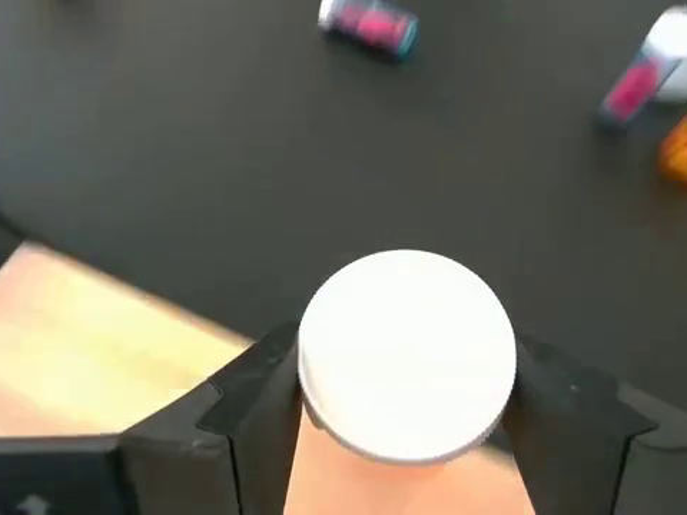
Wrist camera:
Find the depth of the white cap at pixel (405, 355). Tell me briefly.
The range from the camera to the white cap at pixel (405, 355) is 0.096 metres.
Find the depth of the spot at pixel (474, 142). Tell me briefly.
The range from the camera to the spot at pixel (474, 142) is 0.286 metres.
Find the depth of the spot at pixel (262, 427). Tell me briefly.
The range from the camera to the spot at pixel (262, 427) is 0.073 metres.
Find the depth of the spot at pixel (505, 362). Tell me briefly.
The range from the camera to the spot at pixel (505, 362) is 0.090 metres.
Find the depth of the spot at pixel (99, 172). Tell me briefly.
The range from the camera to the spot at pixel (99, 172) is 0.274 metres.
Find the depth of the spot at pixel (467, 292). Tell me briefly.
The range from the camera to the spot at pixel (467, 292) is 0.102 metres.
